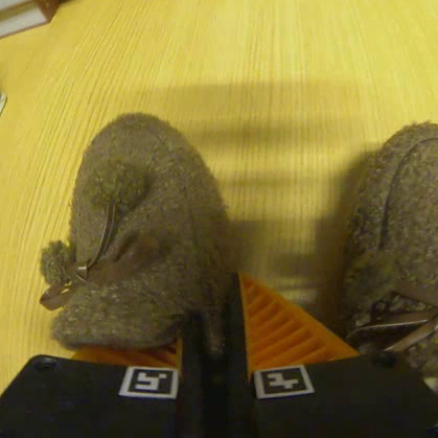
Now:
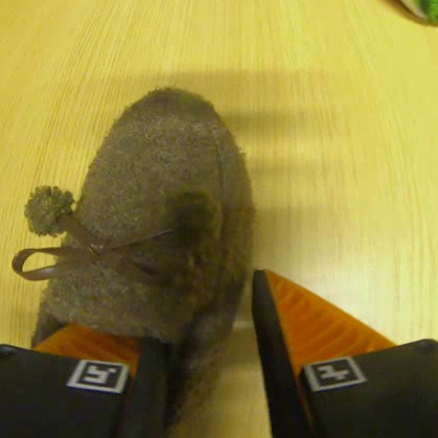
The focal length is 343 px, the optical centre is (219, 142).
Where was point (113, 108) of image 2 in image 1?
[323, 133]
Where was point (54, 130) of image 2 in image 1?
[253, 157]
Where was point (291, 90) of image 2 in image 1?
out of view
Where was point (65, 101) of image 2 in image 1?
[257, 124]
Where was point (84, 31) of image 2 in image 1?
[250, 43]
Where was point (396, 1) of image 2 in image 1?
out of view
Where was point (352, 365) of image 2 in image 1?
on the gripper
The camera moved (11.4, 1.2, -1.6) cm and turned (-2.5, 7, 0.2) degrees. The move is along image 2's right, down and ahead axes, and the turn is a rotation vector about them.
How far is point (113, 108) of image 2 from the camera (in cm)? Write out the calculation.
Match in image 1: (323, 133)
Lens distortion: too large to triangulate
Depth ≈ 23.2 cm
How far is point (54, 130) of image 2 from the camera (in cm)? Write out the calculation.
Match in image 1: (253, 157)
Lens distortion: too large to triangulate
Depth ≈ 22.9 cm
